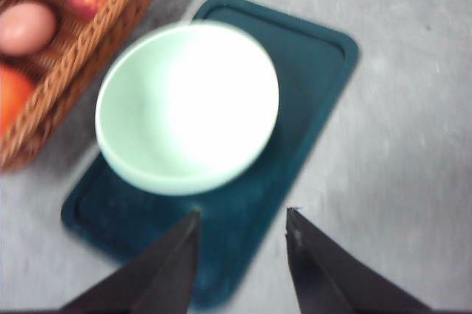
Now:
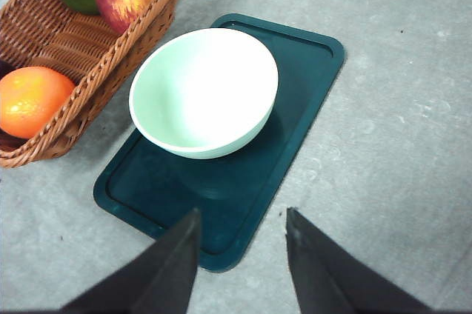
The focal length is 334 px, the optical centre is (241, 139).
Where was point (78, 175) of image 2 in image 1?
[43, 193]
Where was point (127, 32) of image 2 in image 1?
[92, 25]
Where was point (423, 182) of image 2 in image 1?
[444, 224]
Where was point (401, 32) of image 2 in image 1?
[429, 29]
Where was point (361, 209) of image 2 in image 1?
[371, 255]
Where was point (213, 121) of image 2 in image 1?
[201, 136]
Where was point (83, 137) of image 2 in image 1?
[47, 147]
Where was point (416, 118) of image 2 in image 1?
[440, 143]
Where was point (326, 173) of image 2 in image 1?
[331, 207]
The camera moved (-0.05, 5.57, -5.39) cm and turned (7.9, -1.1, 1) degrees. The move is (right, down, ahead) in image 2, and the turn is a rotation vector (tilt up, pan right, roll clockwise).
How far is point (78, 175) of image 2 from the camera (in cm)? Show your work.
Match in image 1: (43, 193)
Lens distortion: small
With the camera's turn undone = (43, 193) rotated by (-7.9, 1.1, -1) degrees = (47, 244)
Shift in y = 244 - 175 = 69 px
Pixels from centre = 244 - 139 = 105 px
Depth = (focal length * move down - pixels from centre * move ahead) / shift = (334 * 5.57 - 105 * (-5.39)) / 69 = (1860.38 - (-565.95)) / 69 = 2426.33 / 69 = 35.2 cm
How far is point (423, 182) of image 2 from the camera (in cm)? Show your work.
Match in image 1: (444, 224)
Lens distortion: small
With the camera's turn undone = (444, 224) rotated by (-7.9, 1.1, -1) degrees = (465, 273)
Shift in y = 273 - 182 = 91 px
Pixels from centre = 273 - 139 = 134 px
Depth = (focal length * move down - pixels from centre * move ahead) / shift = (334 * 5.57 - 134 * (-5.39)) / 91 = (1860.38 - (-722.26)) / 91 = 2582.64 / 91 = 28.4 cm
